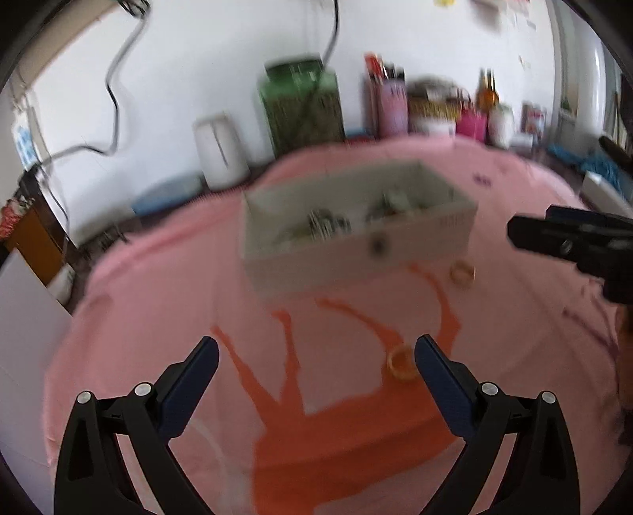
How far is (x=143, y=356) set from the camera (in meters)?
0.16

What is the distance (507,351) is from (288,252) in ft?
0.55

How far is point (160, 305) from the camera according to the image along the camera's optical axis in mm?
199

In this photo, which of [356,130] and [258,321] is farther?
[356,130]

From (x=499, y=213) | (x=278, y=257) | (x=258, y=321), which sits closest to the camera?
(x=278, y=257)

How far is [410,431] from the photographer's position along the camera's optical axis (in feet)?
0.35

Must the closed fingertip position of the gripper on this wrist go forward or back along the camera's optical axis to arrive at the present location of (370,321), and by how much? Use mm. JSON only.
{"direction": "forward", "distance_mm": 32}

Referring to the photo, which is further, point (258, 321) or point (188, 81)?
point (188, 81)

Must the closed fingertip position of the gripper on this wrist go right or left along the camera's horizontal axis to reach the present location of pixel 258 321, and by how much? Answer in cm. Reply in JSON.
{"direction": "left", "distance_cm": 4.3}

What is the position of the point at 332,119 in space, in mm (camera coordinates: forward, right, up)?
(310, 23, 223)

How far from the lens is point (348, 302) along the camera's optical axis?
6.90 inches

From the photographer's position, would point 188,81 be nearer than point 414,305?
No

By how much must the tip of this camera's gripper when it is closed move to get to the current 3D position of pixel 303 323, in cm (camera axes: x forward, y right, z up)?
(3.8, -1.0, -0.3)

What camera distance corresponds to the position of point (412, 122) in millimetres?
363

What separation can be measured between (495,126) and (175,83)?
62.6 cm

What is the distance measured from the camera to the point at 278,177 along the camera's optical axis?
0.975 ft

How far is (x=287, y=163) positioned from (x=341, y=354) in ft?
0.84

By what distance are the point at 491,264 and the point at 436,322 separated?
8.4 cm

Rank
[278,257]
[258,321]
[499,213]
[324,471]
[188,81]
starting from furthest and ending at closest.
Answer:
[188,81] > [499,213] > [258,321] > [278,257] > [324,471]

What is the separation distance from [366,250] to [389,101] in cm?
32.2

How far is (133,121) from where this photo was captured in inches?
10.79

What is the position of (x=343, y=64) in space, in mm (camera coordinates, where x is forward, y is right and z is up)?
(311, 45, 357)

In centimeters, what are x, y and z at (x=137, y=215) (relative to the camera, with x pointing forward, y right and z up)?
(36.2, -34.2, 10.3)

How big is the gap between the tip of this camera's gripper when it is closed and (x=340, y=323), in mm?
38

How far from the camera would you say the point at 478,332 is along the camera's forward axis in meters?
0.14

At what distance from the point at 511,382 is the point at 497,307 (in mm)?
61

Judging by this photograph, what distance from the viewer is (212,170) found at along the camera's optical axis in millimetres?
333
